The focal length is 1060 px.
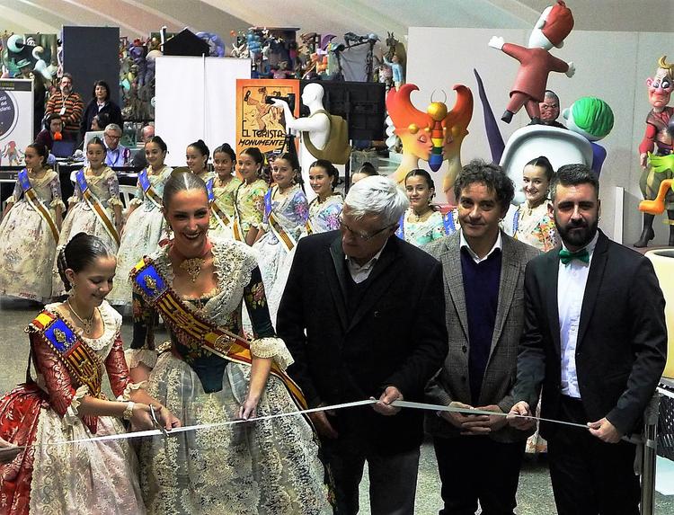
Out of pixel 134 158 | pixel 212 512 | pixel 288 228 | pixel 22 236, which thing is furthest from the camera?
pixel 134 158

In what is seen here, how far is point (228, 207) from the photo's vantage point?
299 inches

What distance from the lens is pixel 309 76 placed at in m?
12.4

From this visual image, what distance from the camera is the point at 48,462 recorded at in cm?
283

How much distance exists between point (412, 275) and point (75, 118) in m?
9.98

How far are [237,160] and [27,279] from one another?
2.03 m

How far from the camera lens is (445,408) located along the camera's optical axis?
2.93m

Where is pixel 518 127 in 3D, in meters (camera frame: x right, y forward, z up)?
(1.45, 8.54, 1.05)

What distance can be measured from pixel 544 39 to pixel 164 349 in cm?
555

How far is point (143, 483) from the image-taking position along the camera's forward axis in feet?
9.14

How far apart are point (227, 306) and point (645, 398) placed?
1110 mm

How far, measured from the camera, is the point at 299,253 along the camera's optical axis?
2.91 metres

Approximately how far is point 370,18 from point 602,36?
406 centimetres

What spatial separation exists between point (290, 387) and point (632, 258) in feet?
3.21

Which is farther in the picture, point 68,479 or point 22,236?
point 22,236

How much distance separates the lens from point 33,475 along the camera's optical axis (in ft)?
9.22

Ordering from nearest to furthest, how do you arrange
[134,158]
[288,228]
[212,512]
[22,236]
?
[212,512], [288,228], [22,236], [134,158]

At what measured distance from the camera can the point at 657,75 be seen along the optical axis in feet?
27.4

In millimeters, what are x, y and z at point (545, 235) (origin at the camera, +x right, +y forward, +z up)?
(1033, 5258, 111)

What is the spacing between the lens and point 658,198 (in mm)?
8305

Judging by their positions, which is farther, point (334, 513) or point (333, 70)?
point (333, 70)

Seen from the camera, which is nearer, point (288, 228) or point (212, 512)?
point (212, 512)

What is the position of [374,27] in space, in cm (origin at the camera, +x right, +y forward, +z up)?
(43, 1216, 263)
